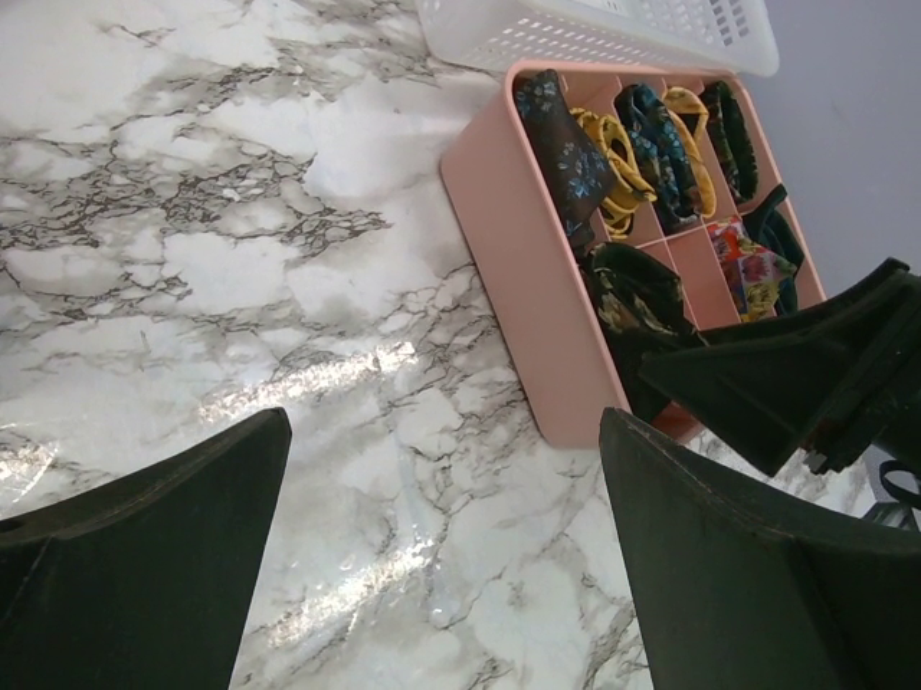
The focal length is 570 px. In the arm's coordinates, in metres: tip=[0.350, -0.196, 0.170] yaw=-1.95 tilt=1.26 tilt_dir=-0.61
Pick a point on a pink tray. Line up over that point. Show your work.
Pink tray: at (500, 197)
Where the gripper would land: (268, 473)
Error right in the image ≈ 0.100 m
Error up in the image ≈ 0.157 m
Image right, in the arm's axes = (cos(yaw), sin(yaw)) = (cos(-1.95), sin(-1.95)) = (-0.370, -0.929)
Image up, in the arm's axes = (-sin(yaw), cos(yaw)) = (0.929, -0.370)
Move = error right × image right + error up × image up = 0.100 × (-0.370, -0.929) + 0.157 × (0.929, -0.370) = (0.109, -0.151) m
Target = tip + move = (0.350, -0.196) + (0.109, -0.151) = (0.459, -0.347) m
Length of the move = √(0.109² + (-0.151)²) = 0.186 m
Lined up already (within 0.02 m)? 0.186 ≥ 0.02, so no
